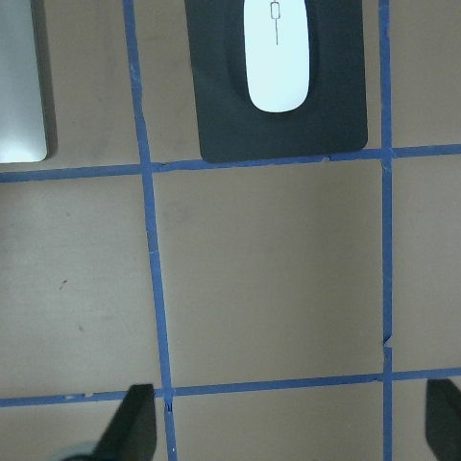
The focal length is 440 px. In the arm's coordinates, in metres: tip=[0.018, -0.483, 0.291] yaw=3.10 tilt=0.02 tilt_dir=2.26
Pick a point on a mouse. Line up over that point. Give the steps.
Mouse: pixel (277, 52)
Where the gripper would land: (263, 255)
Gap right in the picture ≈ 0.014 m
Gap up in the picture ≈ 0.192 m
Picture right, in the arm's axes = (cos(yaw), sin(yaw)) = (cos(3.10), sin(3.10)) = (-0.999, 0.042)
Picture up, in the arm's axes = (-sin(yaw), cos(yaw)) = (-0.042, -0.999)
Move = gap right × picture right + gap up × picture up = 0.014 × (-0.999, 0.042) + 0.192 × (-0.042, -0.999) = (-0.022, -0.191) m
Goal = tip + move = (0.018, -0.483) + (-0.022, -0.191) = (-0.004, -0.674) m
Distance to move = √((-0.022)² + (-0.191)²) = 0.192 m
Lined up already (within 0.02 m)? 0.192 ≥ 0.02, so no
